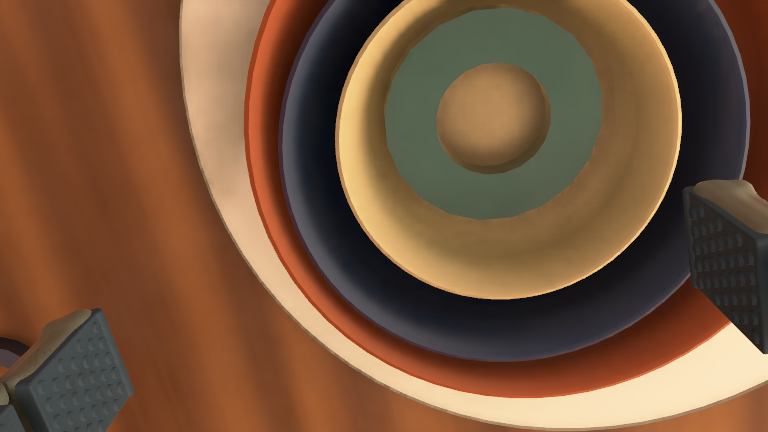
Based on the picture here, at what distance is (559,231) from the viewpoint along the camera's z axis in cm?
23.6

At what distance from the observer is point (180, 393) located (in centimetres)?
30.4

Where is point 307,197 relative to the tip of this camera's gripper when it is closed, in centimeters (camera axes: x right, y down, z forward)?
(-2.5, -2.5, 5.1)

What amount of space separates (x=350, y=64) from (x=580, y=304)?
10.9 centimetres

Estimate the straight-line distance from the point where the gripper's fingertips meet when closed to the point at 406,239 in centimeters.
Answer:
6.0

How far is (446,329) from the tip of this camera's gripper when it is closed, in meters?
0.070

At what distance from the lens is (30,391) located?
0.141 metres

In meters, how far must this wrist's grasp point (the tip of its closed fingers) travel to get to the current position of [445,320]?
0.072

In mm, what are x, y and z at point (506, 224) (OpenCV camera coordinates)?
(42, 3, 242)

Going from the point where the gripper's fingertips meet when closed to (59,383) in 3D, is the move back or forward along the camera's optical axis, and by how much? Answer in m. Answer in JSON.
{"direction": "back", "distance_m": 0.020}

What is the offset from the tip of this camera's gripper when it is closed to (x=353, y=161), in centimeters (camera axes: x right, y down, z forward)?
(-1.1, -3.5, 4.6)

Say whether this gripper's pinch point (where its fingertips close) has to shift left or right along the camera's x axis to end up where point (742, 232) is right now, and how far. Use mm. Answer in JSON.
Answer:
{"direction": "right", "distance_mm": 65}

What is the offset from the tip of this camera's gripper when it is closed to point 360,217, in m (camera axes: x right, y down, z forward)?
(-0.009, -0.018, 0.045)

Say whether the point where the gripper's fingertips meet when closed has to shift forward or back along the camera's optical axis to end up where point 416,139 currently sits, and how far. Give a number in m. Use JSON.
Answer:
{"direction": "forward", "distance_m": 0.053}

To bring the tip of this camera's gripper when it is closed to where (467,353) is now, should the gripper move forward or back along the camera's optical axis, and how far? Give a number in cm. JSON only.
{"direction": "forward", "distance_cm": 5.9}

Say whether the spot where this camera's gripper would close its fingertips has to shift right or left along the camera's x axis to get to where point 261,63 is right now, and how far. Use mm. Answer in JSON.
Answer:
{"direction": "left", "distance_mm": 36}

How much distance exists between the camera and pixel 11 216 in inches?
10.97

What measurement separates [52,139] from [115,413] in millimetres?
139

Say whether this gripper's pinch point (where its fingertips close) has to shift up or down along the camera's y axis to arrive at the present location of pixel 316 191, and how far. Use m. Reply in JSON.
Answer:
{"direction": "up", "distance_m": 0.027}

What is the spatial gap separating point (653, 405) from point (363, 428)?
12.0cm
